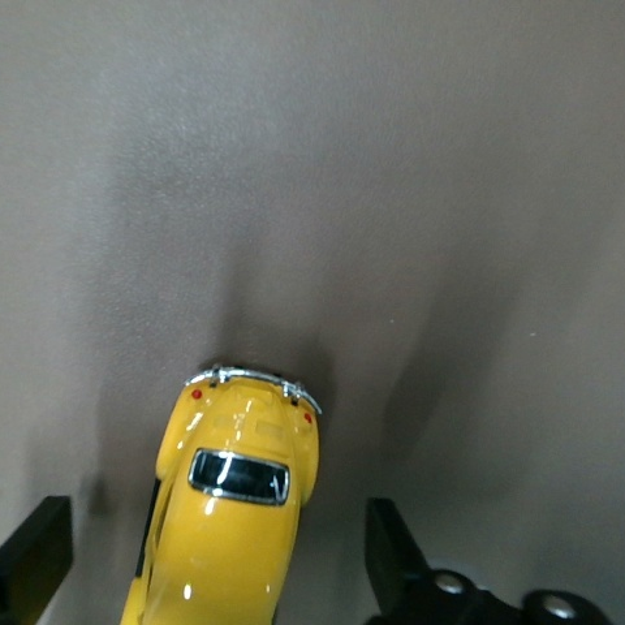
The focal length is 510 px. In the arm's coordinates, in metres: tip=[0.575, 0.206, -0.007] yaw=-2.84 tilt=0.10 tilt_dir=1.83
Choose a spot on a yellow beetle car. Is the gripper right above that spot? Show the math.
Yellow beetle car: pixel (238, 452)
Spot straight below the gripper: (221, 508)
Offset right in the image: about 0.008 m
Offset up in the image: about 0.035 m
Image right, in the arm's axes = (cos(yaw), sin(yaw)) = (cos(-2.84), sin(-2.84)) = (-0.955, -0.297)
Image up, in the arm's axes = (-sin(yaw), cos(yaw)) = (0.297, -0.955)
Move = offset right * image right + offset up * image up = 0.008 * (-0.955, -0.297) + 0.035 * (0.297, -0.955) = (0.003, -0.036) m
New position = tip + move = (0.575, 0.206) + (0.003, -0.036) = (0.578, 0.170) m
Length of the move = sqrt(0.003^2 + (-0.036)^2) = 0.036 m
Lined up (within 0.02 m)? 0.036 >= 0.02, so no
